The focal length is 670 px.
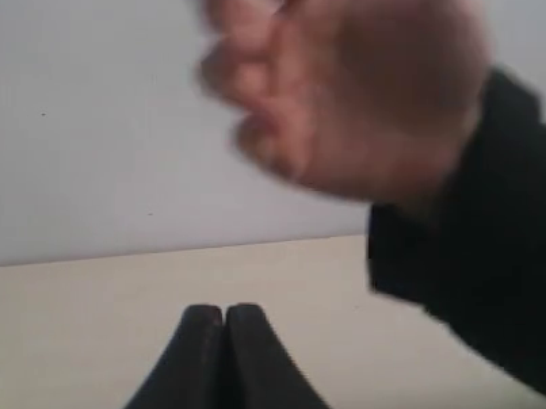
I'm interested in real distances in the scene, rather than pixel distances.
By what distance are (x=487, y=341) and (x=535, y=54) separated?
1.451 ft

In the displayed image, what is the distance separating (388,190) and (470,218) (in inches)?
1.34

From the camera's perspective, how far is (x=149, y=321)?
588 millimetres

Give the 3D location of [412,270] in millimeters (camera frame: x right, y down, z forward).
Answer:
(60, 28, 298)

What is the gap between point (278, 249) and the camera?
0.700m

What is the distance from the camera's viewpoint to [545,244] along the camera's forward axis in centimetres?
26.8

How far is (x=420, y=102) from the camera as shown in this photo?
247 millimetres

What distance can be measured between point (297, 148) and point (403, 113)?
0.140 ft

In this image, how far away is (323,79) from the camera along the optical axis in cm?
24.2

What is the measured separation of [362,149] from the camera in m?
0.252

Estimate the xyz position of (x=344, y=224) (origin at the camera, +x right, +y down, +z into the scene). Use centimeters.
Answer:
(7.6, 2.1, 72.5)

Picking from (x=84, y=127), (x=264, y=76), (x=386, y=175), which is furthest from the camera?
(x=84, y=127)

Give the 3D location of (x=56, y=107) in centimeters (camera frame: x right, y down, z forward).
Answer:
(-21.6, -9.6, 64.8)

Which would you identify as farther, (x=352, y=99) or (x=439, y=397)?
(x=439, y=397)

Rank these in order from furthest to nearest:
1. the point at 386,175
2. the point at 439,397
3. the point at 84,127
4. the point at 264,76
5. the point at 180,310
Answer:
the point at 84,127
the point at 180,310
the point at 439,397
the point at 386,175
the point at 264,76

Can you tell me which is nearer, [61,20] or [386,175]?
[386,175]

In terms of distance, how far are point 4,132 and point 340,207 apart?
0.356 m

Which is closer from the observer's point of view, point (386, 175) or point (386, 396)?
point (386, 175)

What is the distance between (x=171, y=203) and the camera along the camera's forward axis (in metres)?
0.702

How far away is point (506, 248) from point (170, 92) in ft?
1.453

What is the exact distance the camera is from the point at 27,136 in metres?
0.659

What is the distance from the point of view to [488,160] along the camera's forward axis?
0.863ft

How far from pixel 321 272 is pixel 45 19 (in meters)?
0.356
